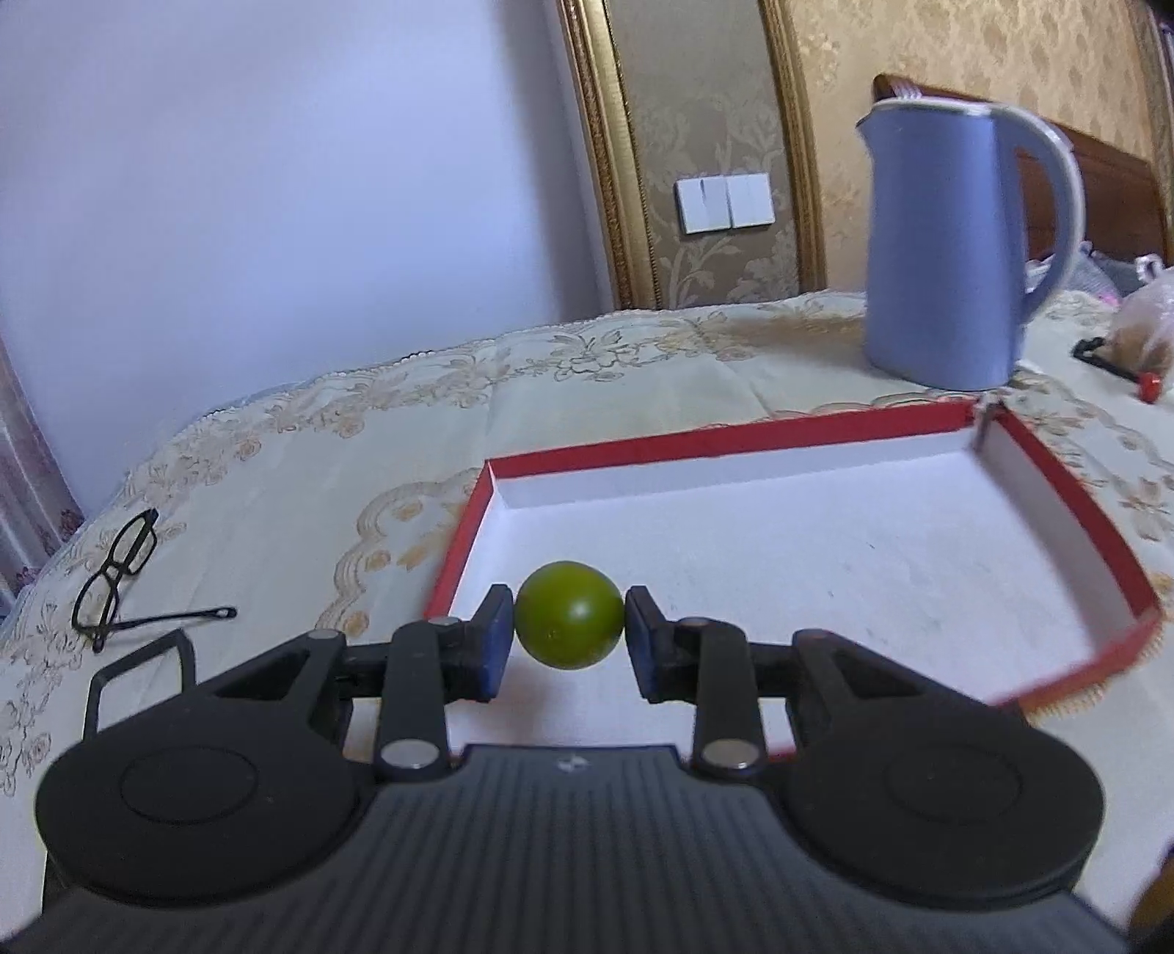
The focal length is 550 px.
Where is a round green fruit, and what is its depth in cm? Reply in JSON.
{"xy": [569, 615], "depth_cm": 14.7}
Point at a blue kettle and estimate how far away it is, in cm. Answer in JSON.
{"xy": [962, 250], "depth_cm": 30.8}
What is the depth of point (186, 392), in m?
0.831
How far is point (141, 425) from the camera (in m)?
0.828
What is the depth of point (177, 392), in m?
0.825
